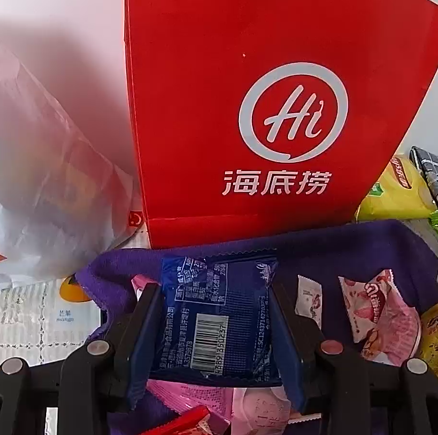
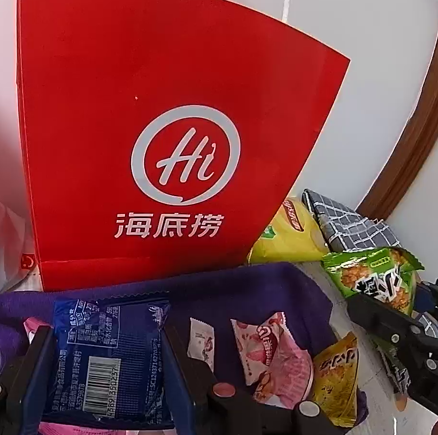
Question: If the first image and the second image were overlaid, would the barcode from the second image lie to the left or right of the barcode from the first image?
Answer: left

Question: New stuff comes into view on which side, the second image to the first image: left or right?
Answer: left

